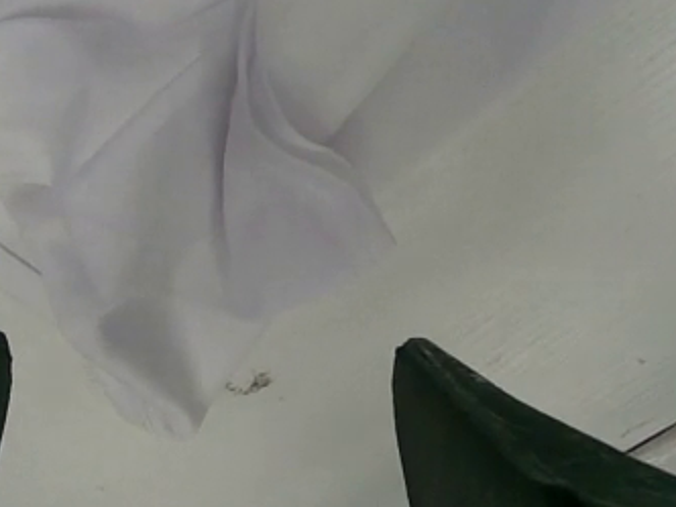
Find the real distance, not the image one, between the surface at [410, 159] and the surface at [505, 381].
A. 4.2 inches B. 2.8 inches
A. 4.2 inches
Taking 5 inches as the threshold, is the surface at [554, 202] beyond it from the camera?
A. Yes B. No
A. Yes
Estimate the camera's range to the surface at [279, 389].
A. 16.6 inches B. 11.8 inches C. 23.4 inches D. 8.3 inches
B. 11.8 inches
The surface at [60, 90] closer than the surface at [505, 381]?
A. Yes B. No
A. Yes
